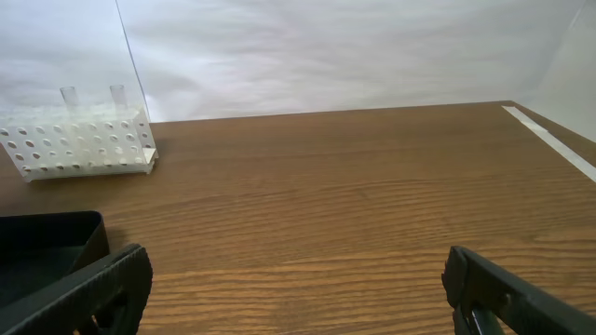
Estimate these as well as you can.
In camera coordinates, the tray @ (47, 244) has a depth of 32cm.
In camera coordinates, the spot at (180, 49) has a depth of 54cm.
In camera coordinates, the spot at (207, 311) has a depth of 27cm.
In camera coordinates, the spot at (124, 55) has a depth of 54cm.
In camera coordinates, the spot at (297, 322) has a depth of 26cm.
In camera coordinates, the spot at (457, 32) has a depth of 58cm.
